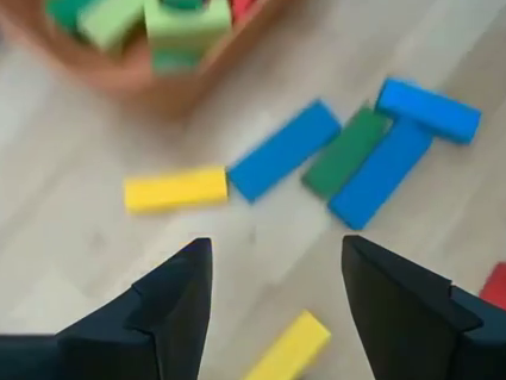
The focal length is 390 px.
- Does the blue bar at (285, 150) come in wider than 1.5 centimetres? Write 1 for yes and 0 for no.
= 1
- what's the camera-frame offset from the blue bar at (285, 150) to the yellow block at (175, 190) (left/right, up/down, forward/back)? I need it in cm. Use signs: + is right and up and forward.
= [-8.1, -3.0, -0.4]
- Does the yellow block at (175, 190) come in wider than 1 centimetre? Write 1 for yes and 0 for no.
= 1
